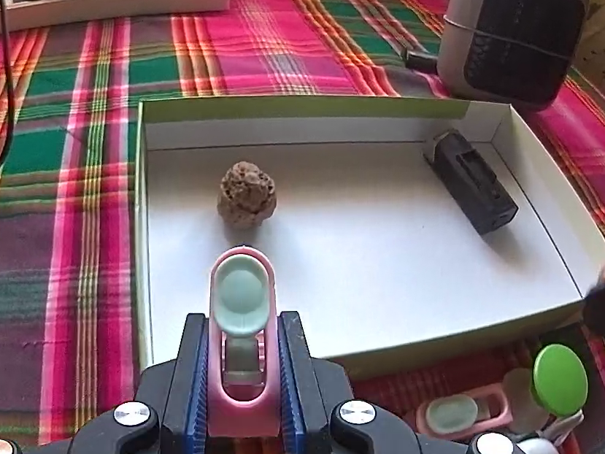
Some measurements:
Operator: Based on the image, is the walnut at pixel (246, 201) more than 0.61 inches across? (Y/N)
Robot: Y
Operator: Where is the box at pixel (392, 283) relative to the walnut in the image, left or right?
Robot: right
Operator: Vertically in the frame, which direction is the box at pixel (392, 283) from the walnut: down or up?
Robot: down
